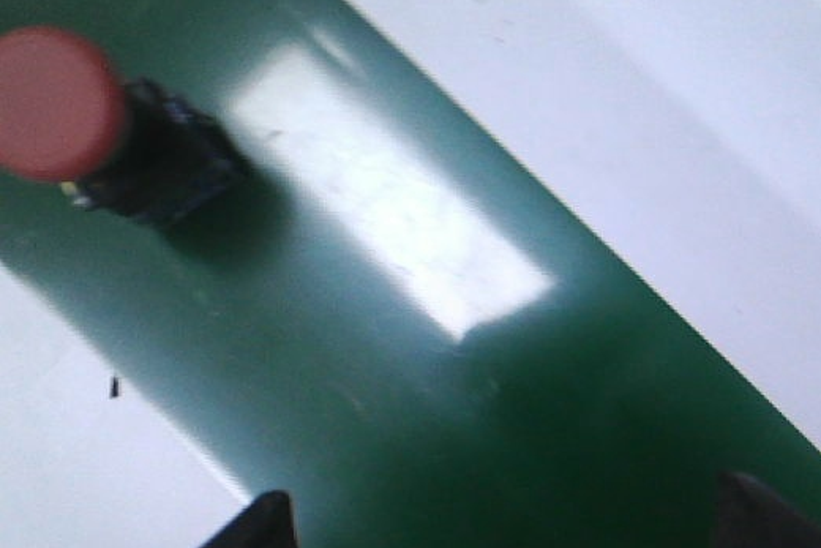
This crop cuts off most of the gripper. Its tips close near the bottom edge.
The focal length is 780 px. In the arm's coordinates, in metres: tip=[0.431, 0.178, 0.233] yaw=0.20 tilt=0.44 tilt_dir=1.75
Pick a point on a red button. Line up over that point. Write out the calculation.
Red button: pixel (63, 114)
Going straight down, the gripper lands at: (511, 467)
Error right in the picture: about -0.099 m
Error up in the picture: about 0.089 m
Picture right, in the arm's axes = (cos(yaw), sin(yaw)) = (cos(0.20), sin(0.20)) = (0.980, 0.199)
Picture up, in the arm's axes = (-sin(yaw), cos(yaw)) = (-0.199, 0.980)
Move = error right * picture right + error up * picture up = -0.099 * (0.980, 0.199) + 0.089 * (-0.199, 0.980) = (-0.115, 0.068) m
New position = tip + move = (0.431, 0.178) + (-0.115, 0.068) = (0.316, 0.246) m
Distance to move = sqrt((-0.115)^2 + 0.068^2) = 0.134 m
Already lined up (within 0.02 m)? 0.134 >= 0.02, so no
